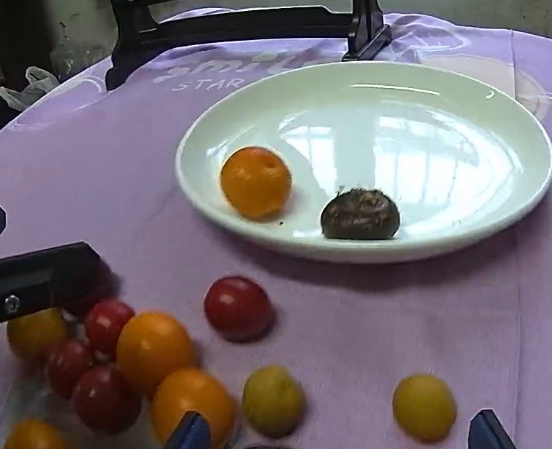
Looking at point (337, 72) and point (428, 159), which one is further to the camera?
point (337, 72)

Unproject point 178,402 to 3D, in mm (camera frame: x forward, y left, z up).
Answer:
(163, 40, -68)

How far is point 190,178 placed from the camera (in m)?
0.28

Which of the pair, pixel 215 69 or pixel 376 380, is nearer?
pixel 376 380

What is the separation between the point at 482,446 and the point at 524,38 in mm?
542

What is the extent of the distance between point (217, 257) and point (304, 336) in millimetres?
80

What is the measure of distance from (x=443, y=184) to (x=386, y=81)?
144mm

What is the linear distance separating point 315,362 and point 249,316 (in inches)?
1.48

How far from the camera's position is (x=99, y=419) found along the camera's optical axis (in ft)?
0.58

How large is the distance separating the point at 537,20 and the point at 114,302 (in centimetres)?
108.1

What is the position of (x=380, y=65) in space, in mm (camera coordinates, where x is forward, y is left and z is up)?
(385, -89, 148)

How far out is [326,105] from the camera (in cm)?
37.9

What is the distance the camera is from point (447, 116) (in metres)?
0.34

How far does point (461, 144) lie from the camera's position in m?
0.31

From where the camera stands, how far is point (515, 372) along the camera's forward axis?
171mm

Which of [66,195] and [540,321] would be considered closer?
[540,321]

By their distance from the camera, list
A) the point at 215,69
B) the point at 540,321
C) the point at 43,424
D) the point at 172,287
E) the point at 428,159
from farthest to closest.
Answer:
the point at 215,69 → the point at 428,159 → the point at 172,287 → the point at 540,321 → the point at 43,424

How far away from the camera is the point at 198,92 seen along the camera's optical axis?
0.46m

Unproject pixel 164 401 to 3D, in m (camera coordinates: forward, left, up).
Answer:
(0.166, 0.047, -0.069)

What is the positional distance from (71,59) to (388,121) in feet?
5.06

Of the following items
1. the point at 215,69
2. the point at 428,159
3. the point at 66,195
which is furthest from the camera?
the point at 215,69

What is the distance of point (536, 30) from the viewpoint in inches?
34.50

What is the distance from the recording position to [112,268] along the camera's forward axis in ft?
0.91
